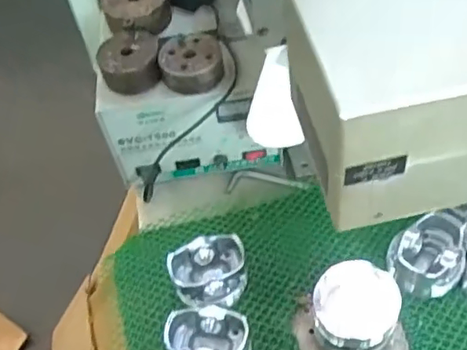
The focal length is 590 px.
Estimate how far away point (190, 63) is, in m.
0.67
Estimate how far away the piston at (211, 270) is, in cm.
65.8
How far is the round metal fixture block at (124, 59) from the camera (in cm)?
69.0
